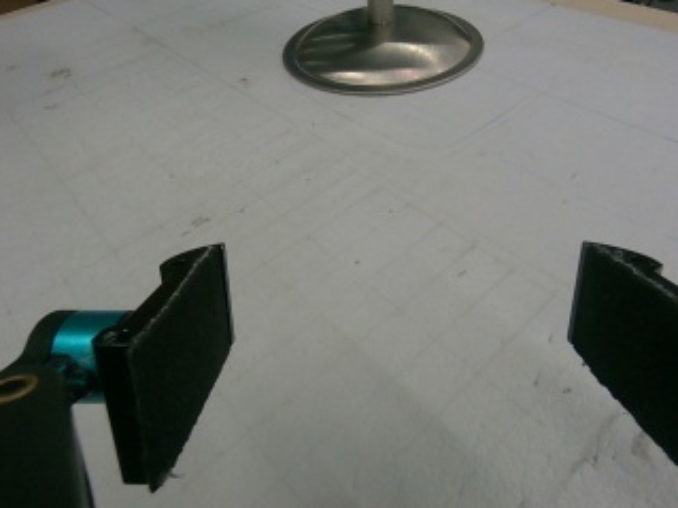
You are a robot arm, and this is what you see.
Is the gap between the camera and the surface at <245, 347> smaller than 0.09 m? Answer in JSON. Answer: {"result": false}
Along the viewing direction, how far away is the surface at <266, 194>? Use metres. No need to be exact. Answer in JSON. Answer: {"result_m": 0.24}
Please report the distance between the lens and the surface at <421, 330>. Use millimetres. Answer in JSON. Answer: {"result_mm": 175}
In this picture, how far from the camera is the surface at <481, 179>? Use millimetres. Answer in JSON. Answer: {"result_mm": 232}
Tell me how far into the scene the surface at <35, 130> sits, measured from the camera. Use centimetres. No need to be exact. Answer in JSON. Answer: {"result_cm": 31}
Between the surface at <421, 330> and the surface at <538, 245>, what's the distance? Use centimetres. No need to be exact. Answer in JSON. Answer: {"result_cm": 7}
